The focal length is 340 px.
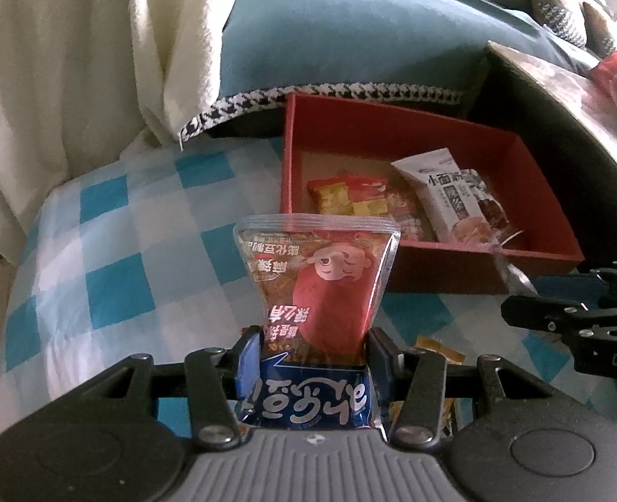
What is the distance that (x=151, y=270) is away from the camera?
0.258m

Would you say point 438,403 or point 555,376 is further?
point 555,376

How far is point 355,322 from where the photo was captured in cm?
14.6

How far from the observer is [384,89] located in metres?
0.349

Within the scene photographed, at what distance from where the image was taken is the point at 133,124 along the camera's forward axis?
30.6cm

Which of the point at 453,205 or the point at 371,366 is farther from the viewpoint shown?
the point at 453,205

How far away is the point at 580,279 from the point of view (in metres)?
0.169

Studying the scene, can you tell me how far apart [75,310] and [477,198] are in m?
0.401

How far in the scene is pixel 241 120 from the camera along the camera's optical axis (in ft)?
1.150

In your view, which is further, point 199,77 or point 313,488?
point 199,77

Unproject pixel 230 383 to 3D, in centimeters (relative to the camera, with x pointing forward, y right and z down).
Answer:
(9.6, -2.4, 4.0)

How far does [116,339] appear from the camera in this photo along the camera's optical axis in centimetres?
22.1

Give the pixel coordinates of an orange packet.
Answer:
[437, 347]

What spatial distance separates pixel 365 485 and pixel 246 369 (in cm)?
7.2

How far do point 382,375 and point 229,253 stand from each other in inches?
7.71

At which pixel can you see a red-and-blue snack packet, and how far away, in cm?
[319,290], 15.2 cm

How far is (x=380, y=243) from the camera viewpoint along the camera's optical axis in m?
0.160

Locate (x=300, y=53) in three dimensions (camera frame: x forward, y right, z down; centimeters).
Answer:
(29.3, -0.8, -19.4)

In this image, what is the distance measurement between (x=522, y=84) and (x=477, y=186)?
0.527 feet
